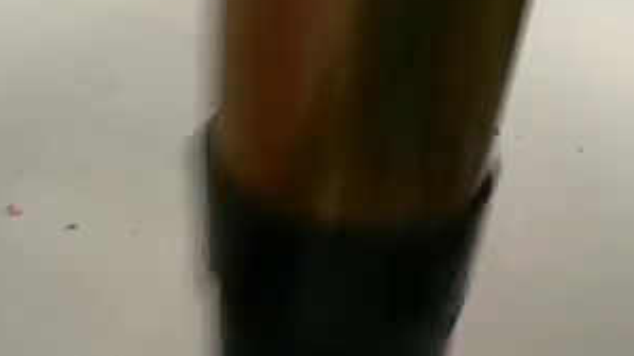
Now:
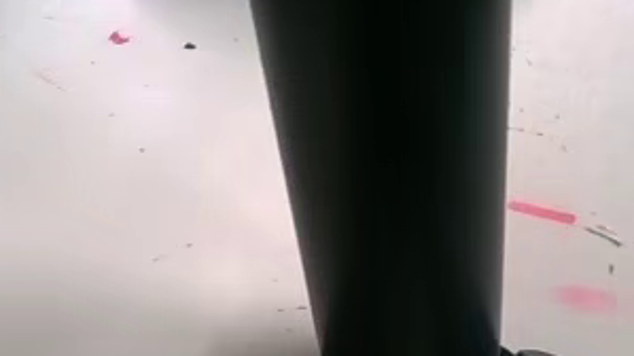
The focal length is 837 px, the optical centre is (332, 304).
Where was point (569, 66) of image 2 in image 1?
hidden
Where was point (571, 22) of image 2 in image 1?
hidden
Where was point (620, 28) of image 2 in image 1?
hidden
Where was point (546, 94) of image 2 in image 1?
hidden
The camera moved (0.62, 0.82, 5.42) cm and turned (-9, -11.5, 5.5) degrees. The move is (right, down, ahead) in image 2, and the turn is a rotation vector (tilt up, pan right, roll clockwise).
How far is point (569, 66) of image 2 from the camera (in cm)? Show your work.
Same point in image 1: hidden, so can't triangulate
Estimated depth ≈ 16.3 cm
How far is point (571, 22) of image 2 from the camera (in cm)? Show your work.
Same point in image 1: hidden, so can't triangulate
Estimated depth ≈ 17.2 cm
